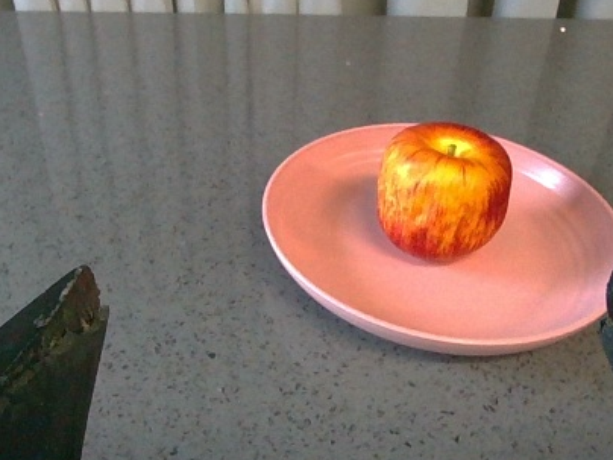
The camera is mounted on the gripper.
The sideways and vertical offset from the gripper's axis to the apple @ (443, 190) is 6.6 cm right and 9.4 cm down.
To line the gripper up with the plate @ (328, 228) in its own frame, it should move 1.5 cm right and 14.5 cm down.
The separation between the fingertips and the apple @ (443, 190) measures 20.0 cm.
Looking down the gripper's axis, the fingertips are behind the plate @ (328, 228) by 20.1 cm.
